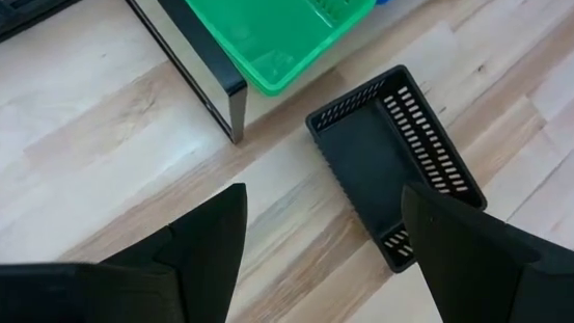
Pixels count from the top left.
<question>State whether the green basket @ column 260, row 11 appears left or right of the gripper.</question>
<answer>Left</answer>
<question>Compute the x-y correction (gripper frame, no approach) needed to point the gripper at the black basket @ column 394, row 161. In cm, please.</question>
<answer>Right: 9.7 centimeters / down: 8.9 centimeters</answer>
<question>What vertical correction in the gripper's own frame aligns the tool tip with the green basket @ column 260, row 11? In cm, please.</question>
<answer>Up: 6.0 centimeters</answer>
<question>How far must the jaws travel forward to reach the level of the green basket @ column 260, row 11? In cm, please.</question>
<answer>Approximately 21.8 centimeters</answer>
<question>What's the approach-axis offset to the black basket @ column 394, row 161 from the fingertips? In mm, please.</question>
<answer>Approximately 234 millimeters</answer>
